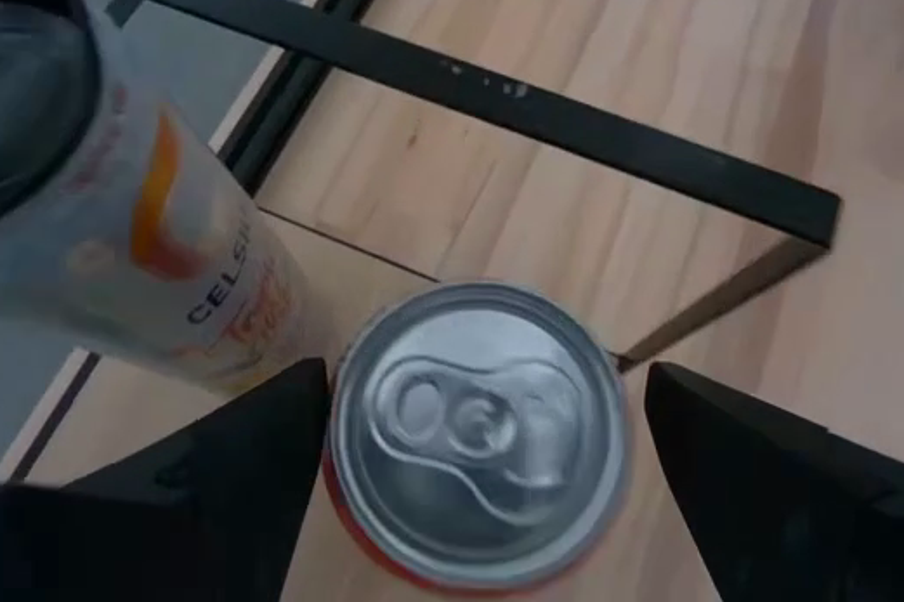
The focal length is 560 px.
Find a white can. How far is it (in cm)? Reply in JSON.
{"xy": [125, 254], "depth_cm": 9.9}
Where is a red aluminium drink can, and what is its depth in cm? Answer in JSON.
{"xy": [476, 462], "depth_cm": 10.2}
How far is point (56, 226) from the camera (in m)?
0.09
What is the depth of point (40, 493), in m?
0.04
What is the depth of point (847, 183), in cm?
30.4
